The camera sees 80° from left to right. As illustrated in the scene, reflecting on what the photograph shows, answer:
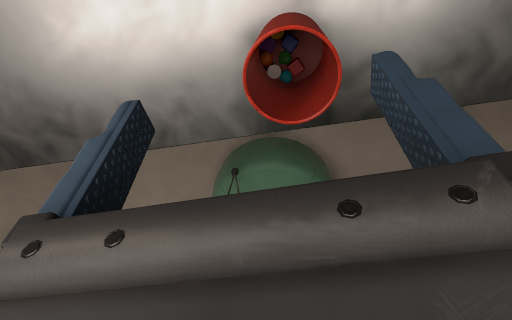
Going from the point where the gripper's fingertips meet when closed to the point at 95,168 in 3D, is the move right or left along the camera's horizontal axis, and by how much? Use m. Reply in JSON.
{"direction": "left", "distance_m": 0.058}

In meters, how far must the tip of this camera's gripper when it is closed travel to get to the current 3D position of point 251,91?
0.087

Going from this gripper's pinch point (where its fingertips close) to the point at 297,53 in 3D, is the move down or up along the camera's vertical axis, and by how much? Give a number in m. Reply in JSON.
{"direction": "up", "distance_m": 0.078}

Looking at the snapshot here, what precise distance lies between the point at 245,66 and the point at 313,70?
129 millimetres

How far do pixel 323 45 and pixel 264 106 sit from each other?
10.8 centimetres

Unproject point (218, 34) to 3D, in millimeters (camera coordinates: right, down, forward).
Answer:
(-39, -132, 320)

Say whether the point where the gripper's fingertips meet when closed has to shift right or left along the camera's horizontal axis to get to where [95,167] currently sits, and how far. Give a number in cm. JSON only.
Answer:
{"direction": "left", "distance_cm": 5.8}

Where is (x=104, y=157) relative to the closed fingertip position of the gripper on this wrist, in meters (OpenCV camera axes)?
(-0.057, 0.031, -0.032)

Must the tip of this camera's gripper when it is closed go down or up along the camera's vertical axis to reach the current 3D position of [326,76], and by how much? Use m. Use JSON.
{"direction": "up", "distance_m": 0.040}

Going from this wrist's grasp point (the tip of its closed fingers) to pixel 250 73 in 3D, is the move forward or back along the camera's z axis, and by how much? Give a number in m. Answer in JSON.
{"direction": "forward", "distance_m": 0.095}

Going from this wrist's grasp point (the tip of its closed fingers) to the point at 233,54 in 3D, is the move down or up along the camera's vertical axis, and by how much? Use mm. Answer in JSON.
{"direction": "up", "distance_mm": 82}

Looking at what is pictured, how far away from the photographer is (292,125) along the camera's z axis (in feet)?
1.190

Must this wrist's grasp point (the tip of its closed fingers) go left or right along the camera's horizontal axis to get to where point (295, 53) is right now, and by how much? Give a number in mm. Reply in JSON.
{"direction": "right", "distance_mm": 42}

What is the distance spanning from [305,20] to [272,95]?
6.7 centimetres

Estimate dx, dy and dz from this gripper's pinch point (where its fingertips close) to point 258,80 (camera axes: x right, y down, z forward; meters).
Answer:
(0.003, -0.040, 0.124)

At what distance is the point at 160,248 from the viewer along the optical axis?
62 millimetres

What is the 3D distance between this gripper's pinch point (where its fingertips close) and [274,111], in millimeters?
97

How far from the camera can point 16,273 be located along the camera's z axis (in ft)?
0.214

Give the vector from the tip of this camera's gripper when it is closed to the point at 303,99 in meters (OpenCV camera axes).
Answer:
(0.043, -0.022, 0.120)

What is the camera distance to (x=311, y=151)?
1274 mm
